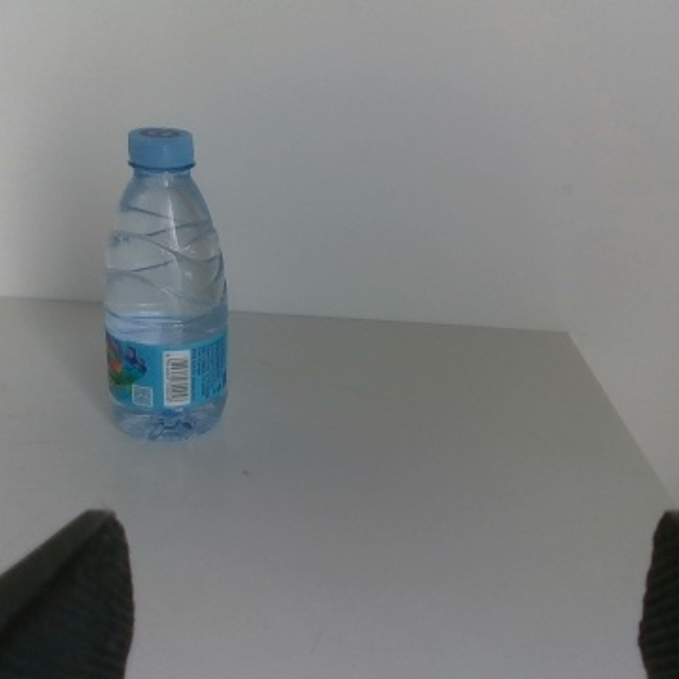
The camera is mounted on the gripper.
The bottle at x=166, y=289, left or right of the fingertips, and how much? 106 mm left.
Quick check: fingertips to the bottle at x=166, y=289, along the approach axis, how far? About 339 mm.
